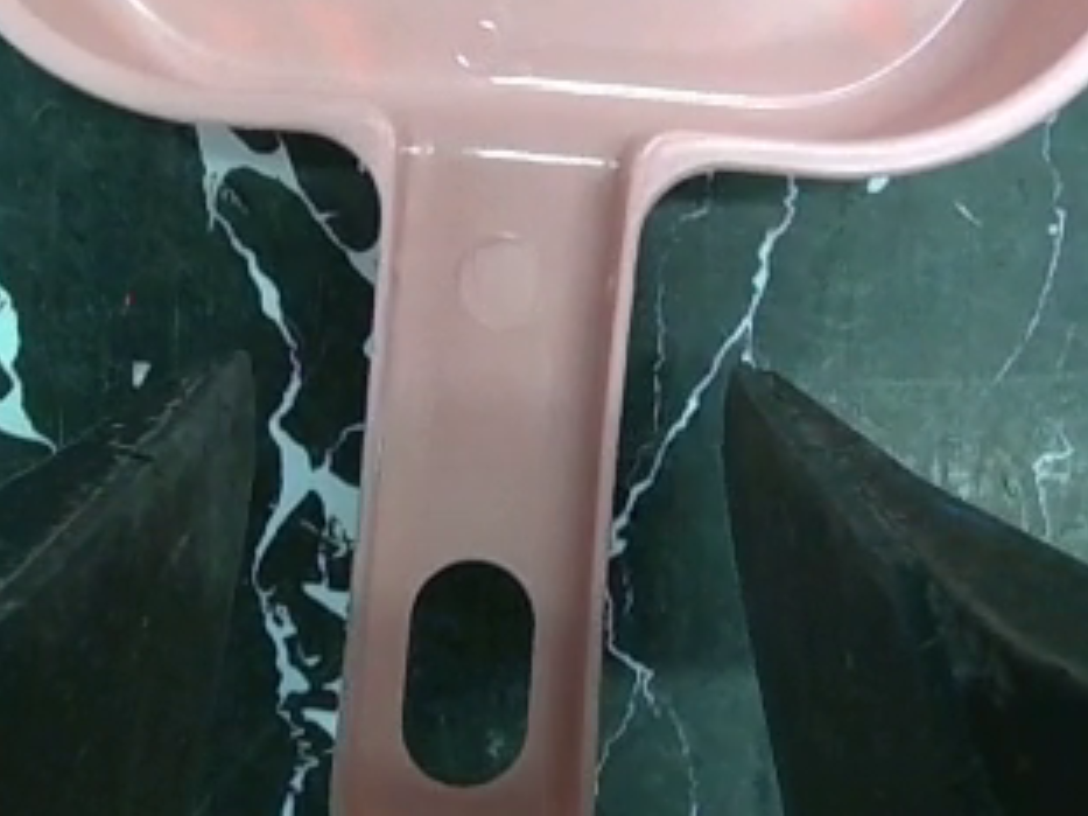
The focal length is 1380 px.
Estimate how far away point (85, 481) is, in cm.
10.5
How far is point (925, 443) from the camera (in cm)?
17.7
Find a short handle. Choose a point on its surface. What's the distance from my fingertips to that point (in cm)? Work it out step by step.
Where the fingertips would meet: at (485, 399), depth: about 14.9 cm
Short handle: at (502, 316), depth: about 14.3 cm
Forward = object depth - fingertip depth = 14.3 - 14.9 = -0.6 cm
Right of the fingertips: about 0.2 cm
Down from the fingertips: about -0.9 cm
Straight-line distance = sqrt(forward^2 + right^2 + down^2) = sqrt((-0.6)^2 + 0.2^2 + (-0.9)^2) = 1.1 cm
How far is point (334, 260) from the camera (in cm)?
17.6
